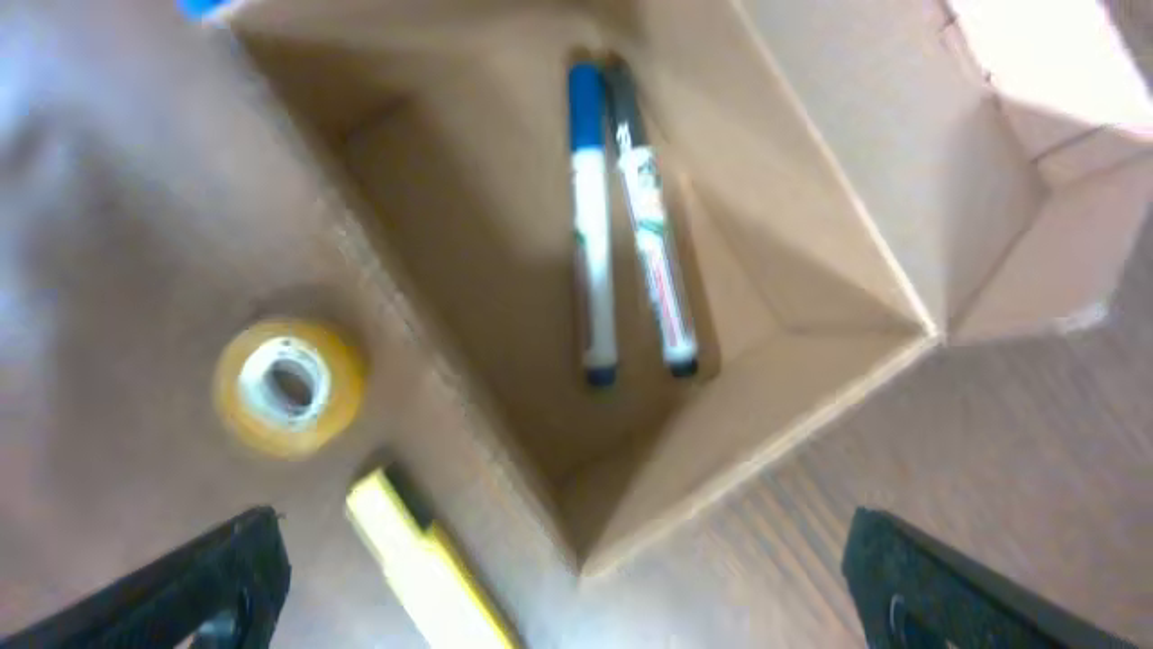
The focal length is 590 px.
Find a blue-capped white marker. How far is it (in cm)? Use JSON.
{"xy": [586, 92], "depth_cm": 26.5}
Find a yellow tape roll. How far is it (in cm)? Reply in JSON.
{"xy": [290, 370], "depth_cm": 26.3}
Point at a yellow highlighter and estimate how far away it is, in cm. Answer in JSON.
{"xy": [442, 597], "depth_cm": 25.6}
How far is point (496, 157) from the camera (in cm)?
27.2
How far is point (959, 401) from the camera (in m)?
0.29
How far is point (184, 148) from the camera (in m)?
0.26
